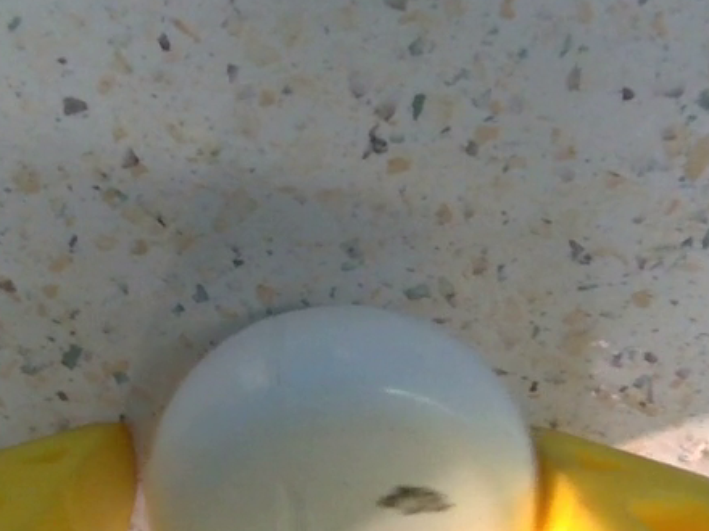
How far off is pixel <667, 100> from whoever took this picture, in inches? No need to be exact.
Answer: Around 3in
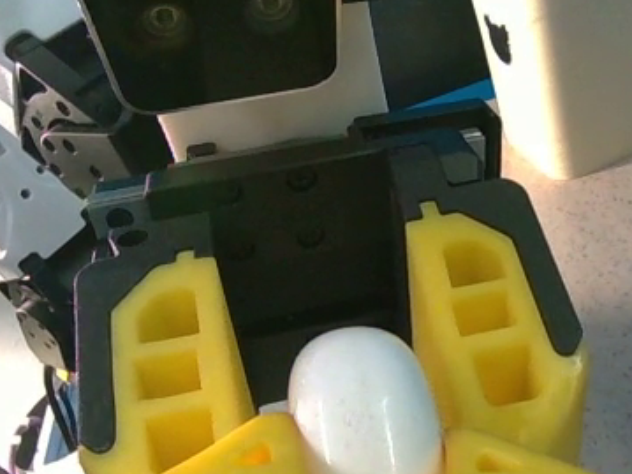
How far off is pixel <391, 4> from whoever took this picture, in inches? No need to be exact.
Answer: Around 29in
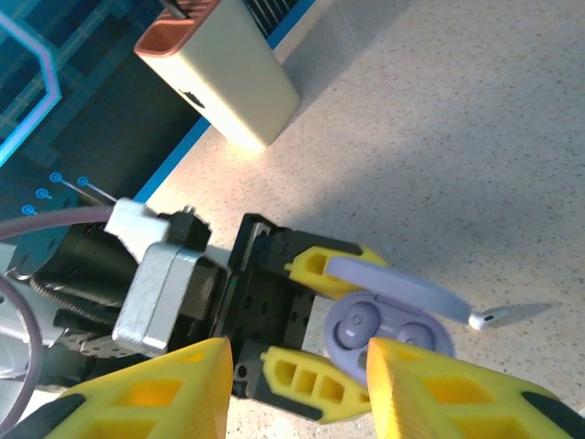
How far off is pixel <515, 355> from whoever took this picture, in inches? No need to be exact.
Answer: Around 11in
